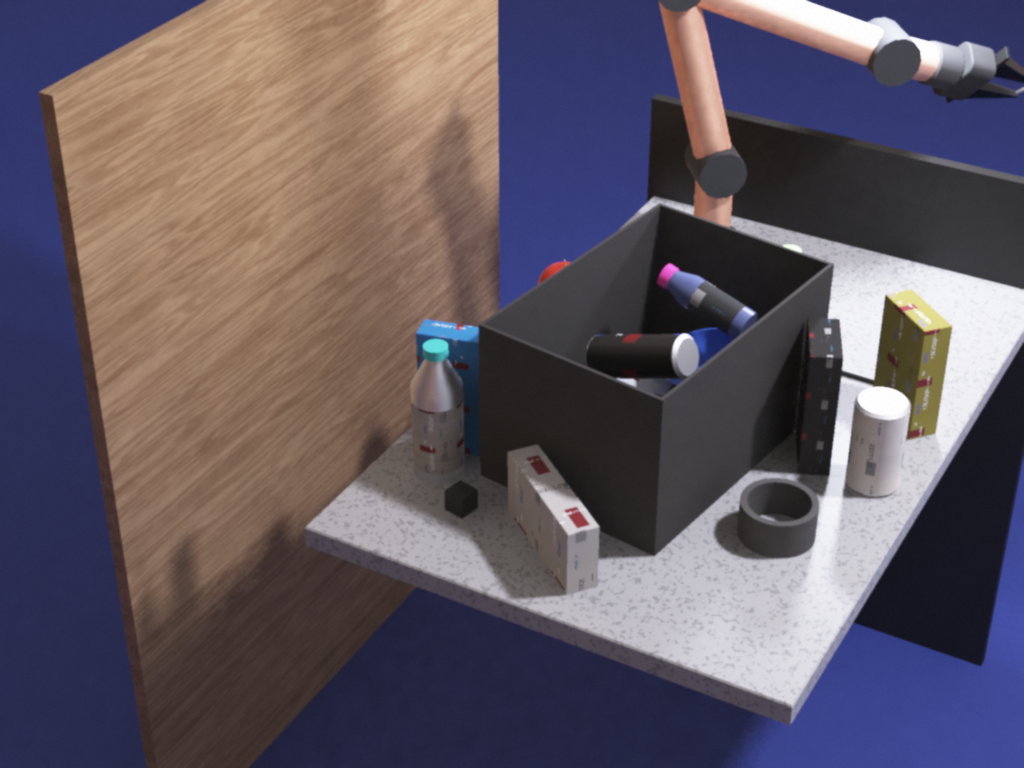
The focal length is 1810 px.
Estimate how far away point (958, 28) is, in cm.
522.6
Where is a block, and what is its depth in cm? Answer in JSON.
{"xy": [461, 499], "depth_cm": 215.7}
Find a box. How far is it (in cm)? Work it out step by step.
Location: (553, 519)
Edges: (508, 452), (597, 582)
Size in pixels = sqrt((597 - 508)^2 + (582 - 452)^2) = 158 px
Real size: about 19.1 cm
Depth = focal length * real size / size in pixels = 1810 * 19.1 / 158 = 218.8 cm
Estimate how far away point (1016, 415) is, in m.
2.725
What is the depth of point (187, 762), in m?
2.640
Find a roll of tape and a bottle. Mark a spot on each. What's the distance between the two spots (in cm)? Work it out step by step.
Roll of tape: pixel (776, 532), depth: about 208.8 cm
Bottle: pixel (707, 301), depth: about 224.2 cm
Gap in the image plane: about 28.1 cm
Depth gap = 224.2 - 208.8 = 15.4 cm
Distance = sqrt(gap in the image plane^2 + depth gap^2) = sqrt(28.1^2 + 15.4^2) = 32.0 cm
